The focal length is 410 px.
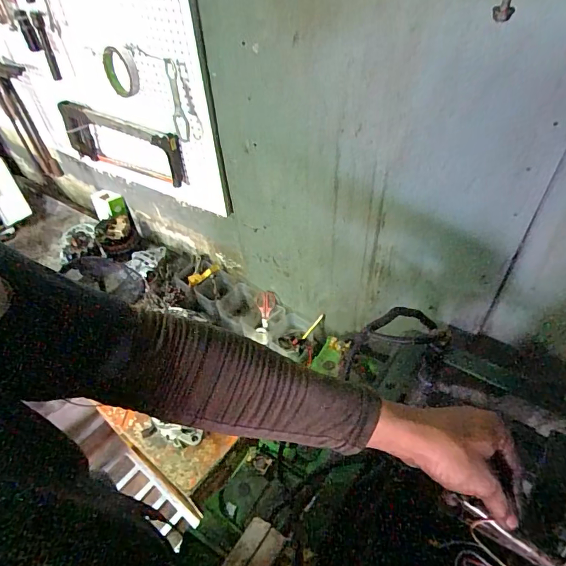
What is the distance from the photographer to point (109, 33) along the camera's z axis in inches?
30.84

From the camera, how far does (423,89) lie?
0.564m

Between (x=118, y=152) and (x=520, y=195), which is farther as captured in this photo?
(x=118, y=152)

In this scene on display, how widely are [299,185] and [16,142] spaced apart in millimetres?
1273

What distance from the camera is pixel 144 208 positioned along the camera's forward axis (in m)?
1.266

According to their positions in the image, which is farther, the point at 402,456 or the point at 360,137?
the point at 360,137

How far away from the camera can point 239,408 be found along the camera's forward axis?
0.349m

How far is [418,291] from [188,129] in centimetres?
56.6

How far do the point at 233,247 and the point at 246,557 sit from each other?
2.342 ft

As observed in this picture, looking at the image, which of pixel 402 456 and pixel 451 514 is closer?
pixel 402 456

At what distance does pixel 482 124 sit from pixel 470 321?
365 mm

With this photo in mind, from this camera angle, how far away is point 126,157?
3.405ft

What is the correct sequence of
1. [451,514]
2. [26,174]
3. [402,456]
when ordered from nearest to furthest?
1. [402,456]
2. [451,514]
3. [26,174]

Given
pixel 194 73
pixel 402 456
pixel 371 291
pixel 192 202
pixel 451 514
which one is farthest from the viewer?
pixel 192 202

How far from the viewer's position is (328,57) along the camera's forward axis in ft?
2.037

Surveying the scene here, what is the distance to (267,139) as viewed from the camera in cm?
75.3

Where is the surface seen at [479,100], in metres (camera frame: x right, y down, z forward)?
(0.253, -0.236, 0.530)

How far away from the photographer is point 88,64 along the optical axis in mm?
865

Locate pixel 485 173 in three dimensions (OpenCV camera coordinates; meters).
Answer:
(0.280, -0.152, 0.568)

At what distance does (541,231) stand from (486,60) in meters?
0.246

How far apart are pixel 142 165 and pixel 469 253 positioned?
2.552ft

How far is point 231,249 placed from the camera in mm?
1109

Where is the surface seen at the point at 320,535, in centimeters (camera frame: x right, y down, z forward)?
(5.0, 33.8, 55.1)
